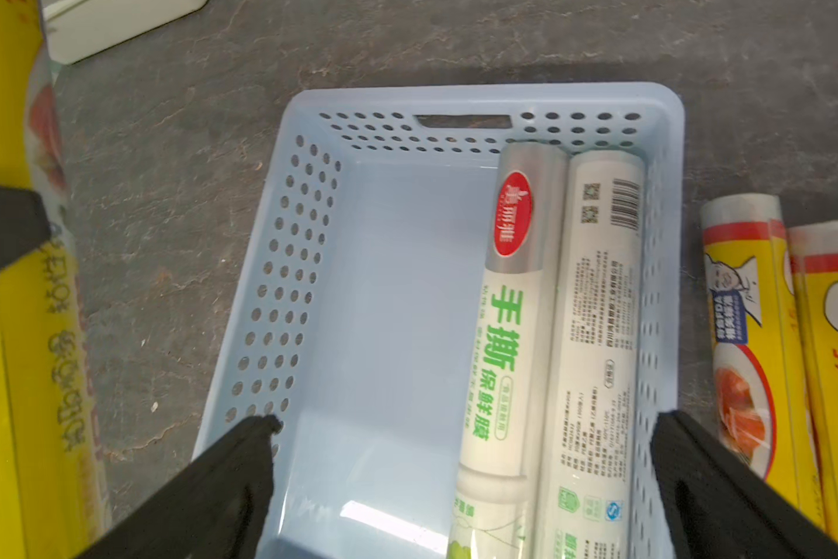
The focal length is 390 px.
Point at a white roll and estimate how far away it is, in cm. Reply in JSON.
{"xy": [591, 395], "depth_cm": 21.5}
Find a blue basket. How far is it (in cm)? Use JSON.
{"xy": [345, 354], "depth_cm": 31.2}
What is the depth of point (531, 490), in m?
0.21
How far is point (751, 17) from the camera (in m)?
0.29
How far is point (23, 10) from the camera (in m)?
0.12
